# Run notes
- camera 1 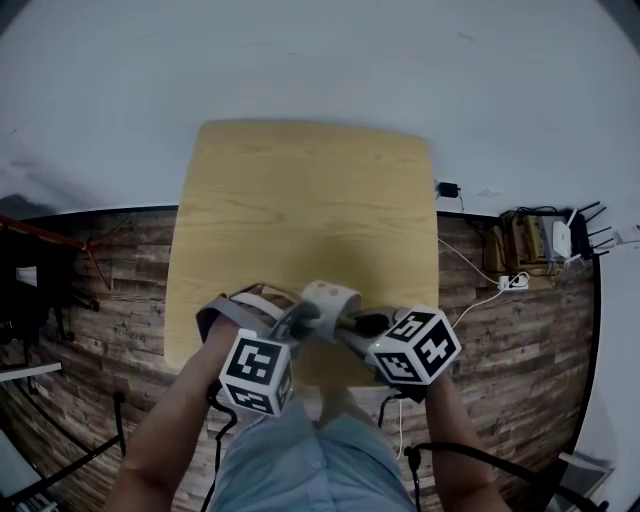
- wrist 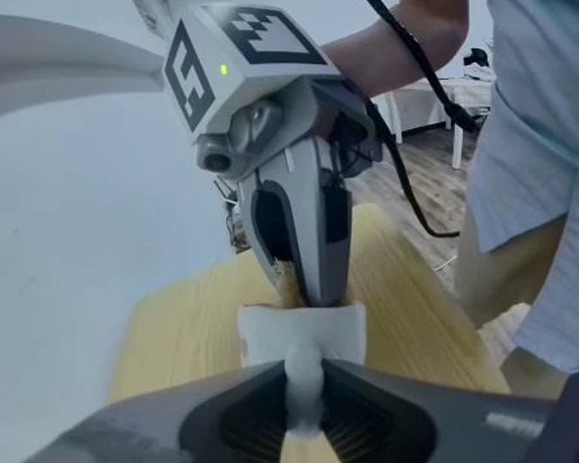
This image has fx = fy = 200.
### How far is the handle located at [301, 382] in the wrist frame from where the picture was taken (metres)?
0.080

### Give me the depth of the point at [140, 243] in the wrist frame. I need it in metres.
0.549

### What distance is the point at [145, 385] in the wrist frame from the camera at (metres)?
0.230

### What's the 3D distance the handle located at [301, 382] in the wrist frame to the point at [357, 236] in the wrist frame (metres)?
0.251

